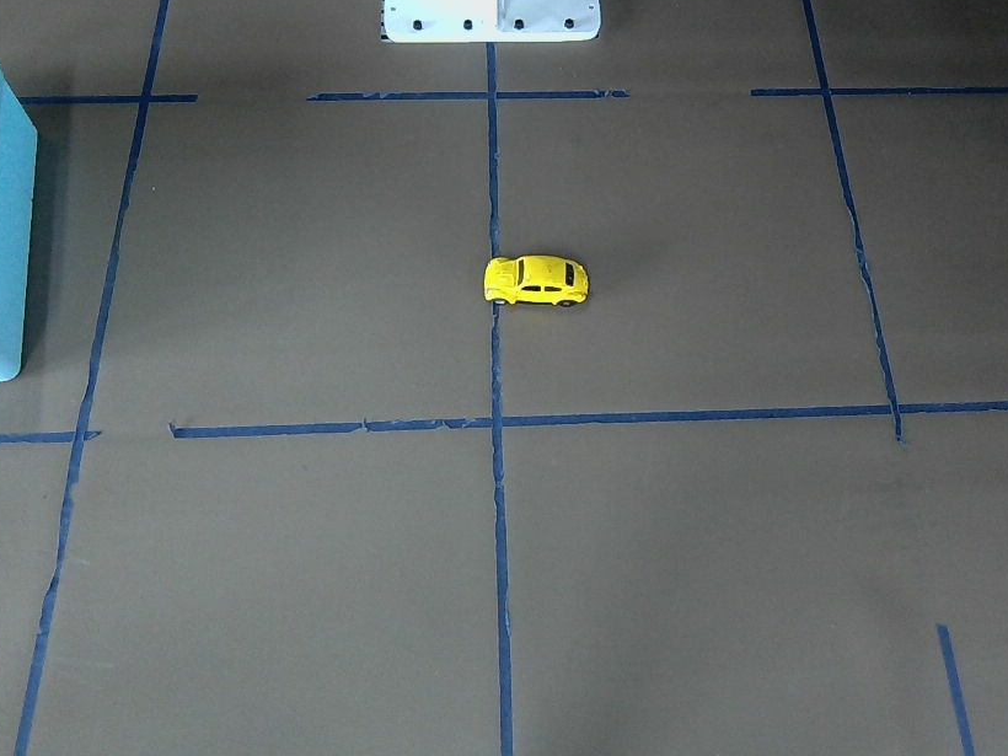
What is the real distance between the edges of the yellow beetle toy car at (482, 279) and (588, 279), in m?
0.109
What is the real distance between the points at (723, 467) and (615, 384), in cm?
13.3
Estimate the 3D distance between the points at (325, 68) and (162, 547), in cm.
56.3
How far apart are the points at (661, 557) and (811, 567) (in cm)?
13.9
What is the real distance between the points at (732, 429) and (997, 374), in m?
0.290
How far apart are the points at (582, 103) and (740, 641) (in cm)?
60.8
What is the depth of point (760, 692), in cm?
74.7
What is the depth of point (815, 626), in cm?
76.3
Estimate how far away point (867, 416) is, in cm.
85.2
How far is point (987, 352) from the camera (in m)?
0.887
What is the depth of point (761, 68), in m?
1.025
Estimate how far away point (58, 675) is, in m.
0.726
